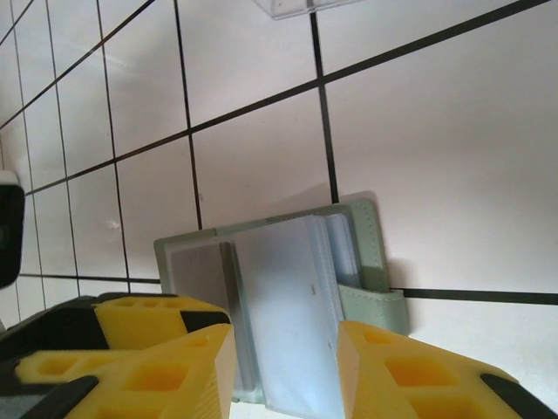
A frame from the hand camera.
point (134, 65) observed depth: 0.258 m
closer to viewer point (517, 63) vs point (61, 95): Point (517, 63)
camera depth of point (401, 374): 0.070 m
